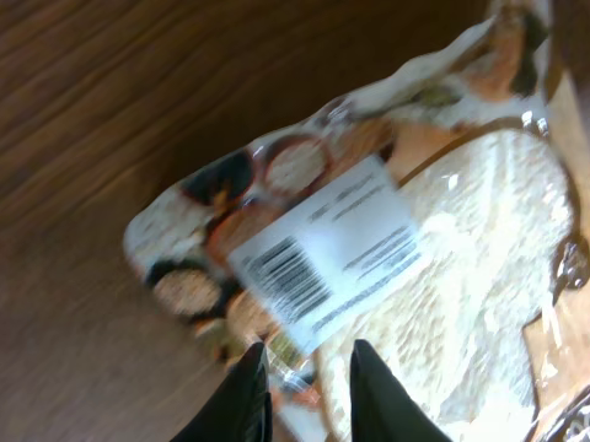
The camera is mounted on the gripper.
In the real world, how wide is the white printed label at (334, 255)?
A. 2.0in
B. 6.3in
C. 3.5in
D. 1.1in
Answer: A.
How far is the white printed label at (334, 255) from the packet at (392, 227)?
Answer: 0.8in.
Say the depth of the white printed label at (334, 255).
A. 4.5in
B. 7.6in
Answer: A.
